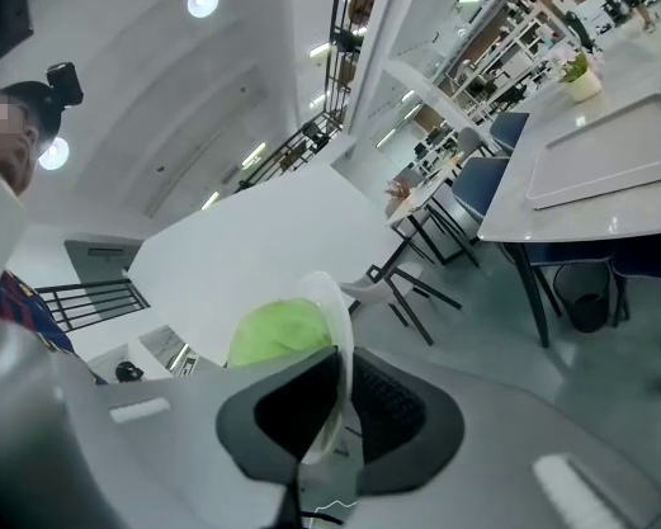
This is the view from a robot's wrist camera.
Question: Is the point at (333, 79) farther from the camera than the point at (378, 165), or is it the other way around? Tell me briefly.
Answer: Farther: the point at (378, 165)

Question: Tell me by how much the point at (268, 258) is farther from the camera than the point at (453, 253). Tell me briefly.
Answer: 118 cm, approximately.

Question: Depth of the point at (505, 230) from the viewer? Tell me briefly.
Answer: Close to 37 cm.

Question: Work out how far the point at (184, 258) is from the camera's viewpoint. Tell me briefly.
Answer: Around 297 cm.

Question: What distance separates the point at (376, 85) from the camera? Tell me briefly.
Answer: Roughly 295 cm.

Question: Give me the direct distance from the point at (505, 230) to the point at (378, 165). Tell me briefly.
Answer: Just about 643 cm.

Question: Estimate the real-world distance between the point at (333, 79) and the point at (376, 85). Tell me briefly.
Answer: Around 140 cm, point to point.

